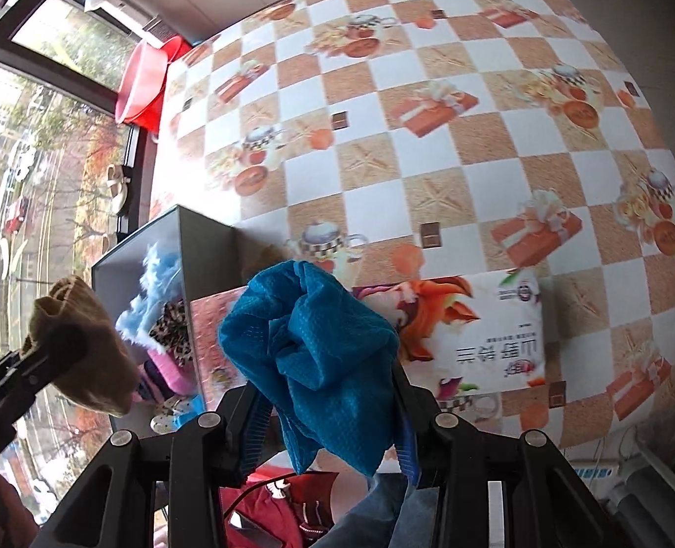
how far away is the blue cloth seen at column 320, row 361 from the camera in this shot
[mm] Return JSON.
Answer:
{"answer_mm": 84}
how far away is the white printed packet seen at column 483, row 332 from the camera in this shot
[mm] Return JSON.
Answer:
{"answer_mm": 202}
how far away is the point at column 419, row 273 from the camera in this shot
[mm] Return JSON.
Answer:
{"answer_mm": 288}
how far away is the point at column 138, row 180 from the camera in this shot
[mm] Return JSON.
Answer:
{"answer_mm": 1100}
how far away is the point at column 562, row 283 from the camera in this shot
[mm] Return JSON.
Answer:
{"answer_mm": 238}
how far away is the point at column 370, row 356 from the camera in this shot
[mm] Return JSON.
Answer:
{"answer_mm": 91}
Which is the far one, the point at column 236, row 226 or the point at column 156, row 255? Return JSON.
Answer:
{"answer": "point at column 236, row 226"}
